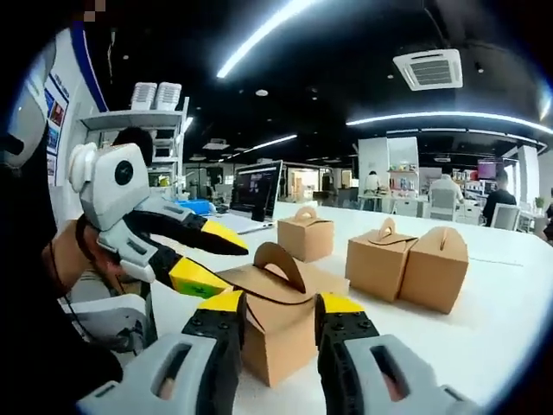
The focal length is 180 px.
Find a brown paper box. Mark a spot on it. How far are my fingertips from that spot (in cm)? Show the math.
Where the fingertips would meet: pixel (295, 282), depth: about 12.8 cm
Brown paper box: pixel (306, 235), depth: about 36.0 cm
Forward = object depth - fingertip depth = 36.0 - 12.8 = 23.2 cm
Right of the fingertips: about 4.1 cm
Down from the fingertips: about 0.0 cm
Straight-line distance = sqrt(forward^2 + right^2 + down^2) = sqrt(23.2^2 + 4.1^2 + 0.0^2) = 23.6 cm
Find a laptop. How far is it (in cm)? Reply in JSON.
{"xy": [251, 212], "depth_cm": 77.2}
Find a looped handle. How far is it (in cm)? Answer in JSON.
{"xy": [270, 252], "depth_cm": 15.4}
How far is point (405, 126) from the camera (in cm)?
351.4
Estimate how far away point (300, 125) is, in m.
4.353
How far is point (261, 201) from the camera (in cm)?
73.3
